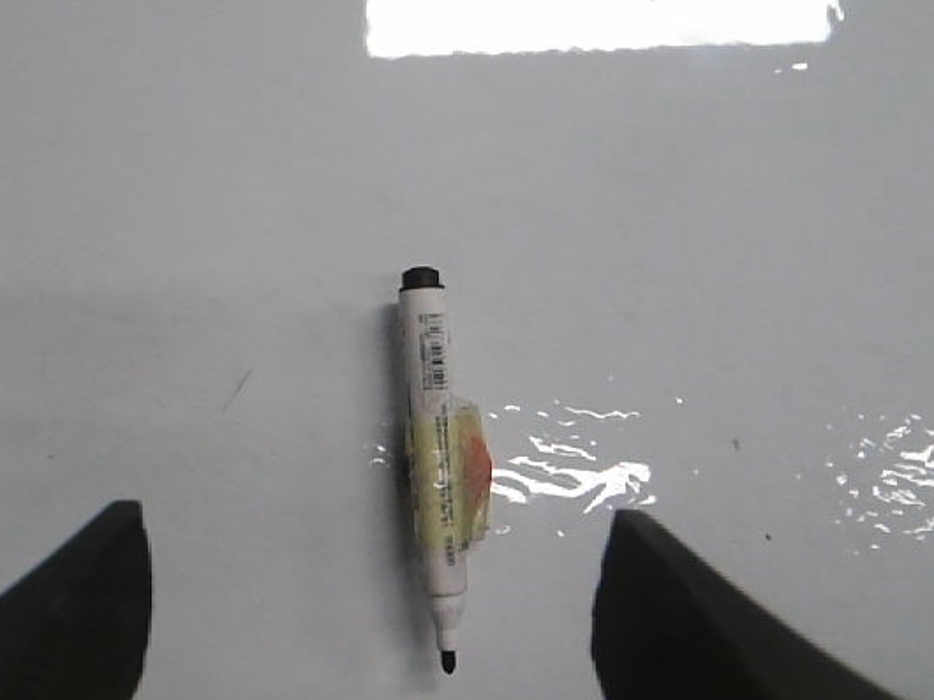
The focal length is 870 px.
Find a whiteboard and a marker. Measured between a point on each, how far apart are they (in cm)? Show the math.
Whiteboard: at (127, 191), depth ≈ 31.0 cm
Marker: at (425, 341), depth ≈ 28.4 cm
Offset across the image ≈ 11.7 cm
Depth offset = 31.0 - 28.4 = 2.6 cm
Total distance = √(offset across the image² + depth offset²) = √(11.7² + 2.6²) = 12.0 cm
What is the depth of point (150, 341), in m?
0.305
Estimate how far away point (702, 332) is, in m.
0.319
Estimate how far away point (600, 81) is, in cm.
32.6
